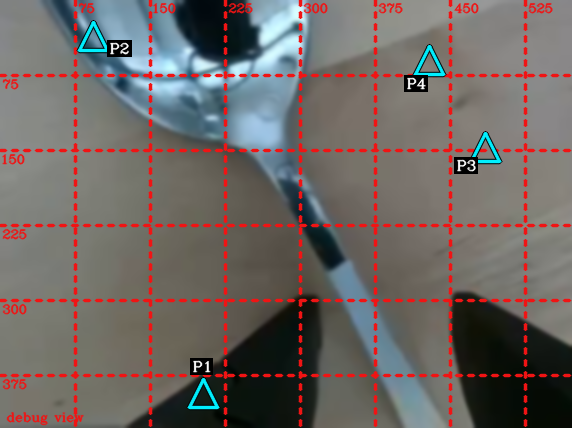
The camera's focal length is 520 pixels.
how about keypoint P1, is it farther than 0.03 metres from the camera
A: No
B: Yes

B

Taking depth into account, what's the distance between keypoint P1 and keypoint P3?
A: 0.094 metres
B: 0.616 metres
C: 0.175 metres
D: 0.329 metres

A

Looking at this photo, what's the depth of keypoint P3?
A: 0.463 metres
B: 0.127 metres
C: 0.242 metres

B

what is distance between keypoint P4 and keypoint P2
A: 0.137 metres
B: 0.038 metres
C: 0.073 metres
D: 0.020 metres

C

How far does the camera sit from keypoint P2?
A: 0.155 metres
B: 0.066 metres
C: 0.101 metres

C

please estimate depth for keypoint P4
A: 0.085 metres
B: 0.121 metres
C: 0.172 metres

B

